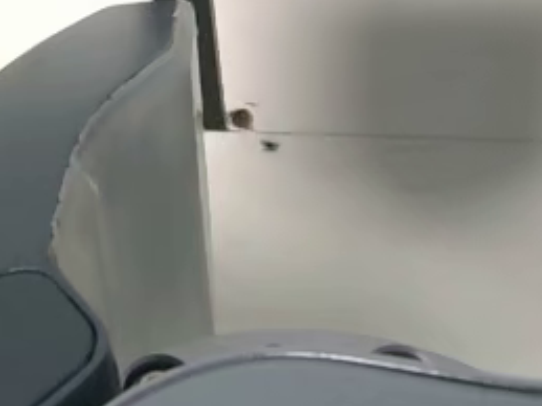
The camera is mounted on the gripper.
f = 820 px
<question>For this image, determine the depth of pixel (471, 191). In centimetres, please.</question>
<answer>28.8 centimetres</answer>
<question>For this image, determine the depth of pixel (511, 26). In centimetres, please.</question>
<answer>25.1 centimetres</answer>
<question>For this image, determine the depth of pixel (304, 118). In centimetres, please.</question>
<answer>27.9 centimetres</answer>
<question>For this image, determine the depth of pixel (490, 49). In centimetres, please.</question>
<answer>25.6 centimetres</answer>
